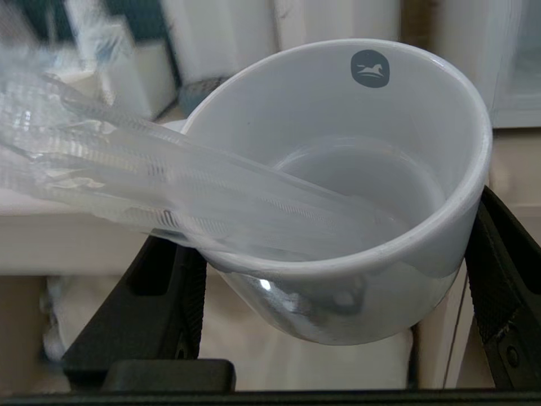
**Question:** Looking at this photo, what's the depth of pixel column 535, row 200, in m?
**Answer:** 0.315 meters

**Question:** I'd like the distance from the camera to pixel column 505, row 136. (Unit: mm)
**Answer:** 411 millimeters

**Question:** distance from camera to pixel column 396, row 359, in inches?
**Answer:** 24.7 inches

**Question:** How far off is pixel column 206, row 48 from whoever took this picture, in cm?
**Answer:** 63.5 centimeters

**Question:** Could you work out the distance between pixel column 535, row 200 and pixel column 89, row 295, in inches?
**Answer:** 30.4 inches

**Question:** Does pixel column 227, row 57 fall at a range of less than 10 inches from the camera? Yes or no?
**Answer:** no

